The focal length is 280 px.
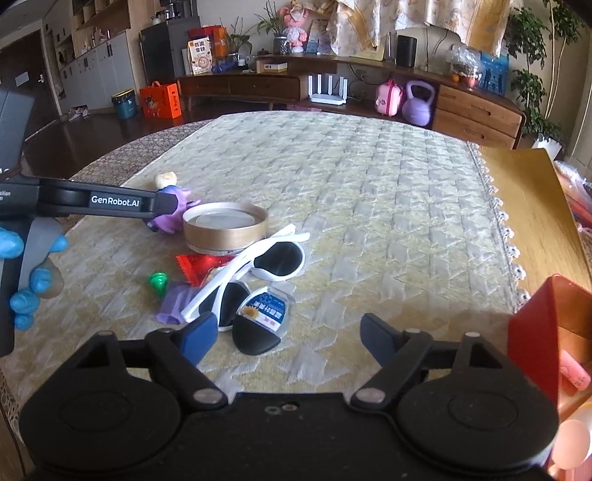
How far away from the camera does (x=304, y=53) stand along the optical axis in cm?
154.6

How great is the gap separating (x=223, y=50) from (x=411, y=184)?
228.5 centimetres

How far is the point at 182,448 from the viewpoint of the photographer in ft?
0.129

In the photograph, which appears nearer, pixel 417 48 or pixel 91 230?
pixel 91 230

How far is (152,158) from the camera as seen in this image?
0.419 m

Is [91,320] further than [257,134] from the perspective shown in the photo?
No

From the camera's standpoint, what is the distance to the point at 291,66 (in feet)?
5.086

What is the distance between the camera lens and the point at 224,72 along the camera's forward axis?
67.80 inches

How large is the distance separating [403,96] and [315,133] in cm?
130.2

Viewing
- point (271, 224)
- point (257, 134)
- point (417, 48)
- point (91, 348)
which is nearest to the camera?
point (91, 348)

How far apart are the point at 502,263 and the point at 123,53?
3.276m

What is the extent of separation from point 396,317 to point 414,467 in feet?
0.579

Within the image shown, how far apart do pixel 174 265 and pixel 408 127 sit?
1.625 feet

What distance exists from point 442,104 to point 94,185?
1.598 m

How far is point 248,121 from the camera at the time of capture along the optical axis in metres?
0.489

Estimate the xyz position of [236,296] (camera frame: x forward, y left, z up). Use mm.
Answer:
(207, 42, -33)

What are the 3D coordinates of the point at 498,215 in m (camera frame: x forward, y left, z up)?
(0.288, -0.277, 0.049)

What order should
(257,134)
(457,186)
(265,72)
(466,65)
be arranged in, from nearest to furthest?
(457,186)
(257,134)
(466,65)
(265,72)

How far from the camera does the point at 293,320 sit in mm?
203

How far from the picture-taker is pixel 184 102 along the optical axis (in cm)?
204.0

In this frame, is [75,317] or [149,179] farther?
[149,179]

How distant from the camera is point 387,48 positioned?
130.9 cm

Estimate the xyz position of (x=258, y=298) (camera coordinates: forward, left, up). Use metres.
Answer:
(0.198, 0.024, -0.033)
